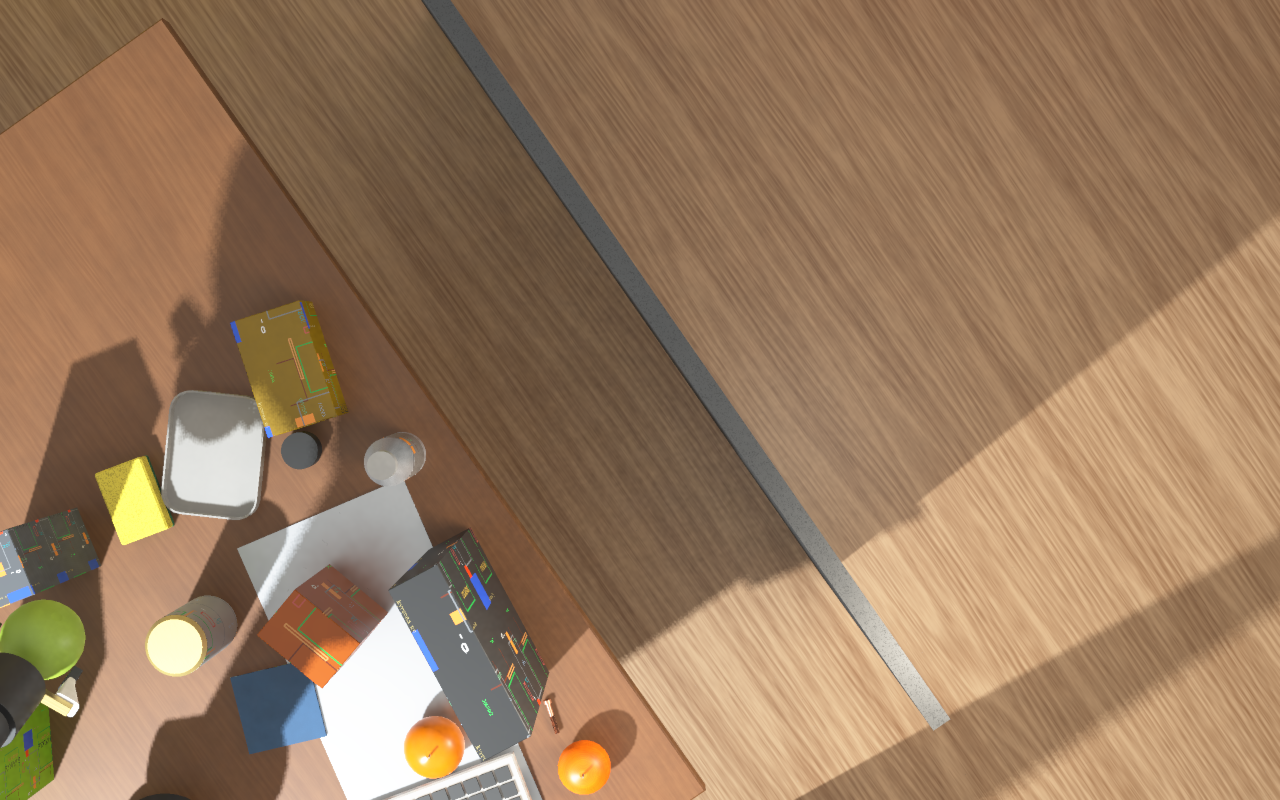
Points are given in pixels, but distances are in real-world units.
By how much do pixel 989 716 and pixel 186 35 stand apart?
1667 millimetres

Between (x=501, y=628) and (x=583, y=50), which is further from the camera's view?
(x=583, y=50)

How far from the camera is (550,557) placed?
2.313m

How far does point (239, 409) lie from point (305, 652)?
1.021 ft

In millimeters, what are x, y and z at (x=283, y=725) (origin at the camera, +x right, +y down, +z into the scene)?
(-406, 370, 1652)

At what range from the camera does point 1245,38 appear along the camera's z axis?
227.1cm

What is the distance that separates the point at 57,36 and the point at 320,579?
3.890 feet

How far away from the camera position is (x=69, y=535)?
160.1cm

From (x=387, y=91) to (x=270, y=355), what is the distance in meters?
0.828

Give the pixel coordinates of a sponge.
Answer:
(134, 499)

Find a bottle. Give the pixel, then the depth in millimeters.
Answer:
[394,458], 1512 millimeters

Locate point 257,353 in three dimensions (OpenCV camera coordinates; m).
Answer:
(-0.415, -0.050, 1.576)

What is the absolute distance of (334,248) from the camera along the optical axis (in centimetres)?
229.2

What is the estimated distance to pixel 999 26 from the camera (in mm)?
2272

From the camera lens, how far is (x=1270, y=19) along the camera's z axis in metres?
2.269

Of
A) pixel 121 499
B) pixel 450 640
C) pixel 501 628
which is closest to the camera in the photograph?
pixel 450 640

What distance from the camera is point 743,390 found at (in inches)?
90.53

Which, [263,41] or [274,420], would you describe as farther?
[263,41]

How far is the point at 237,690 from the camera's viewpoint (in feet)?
5.416
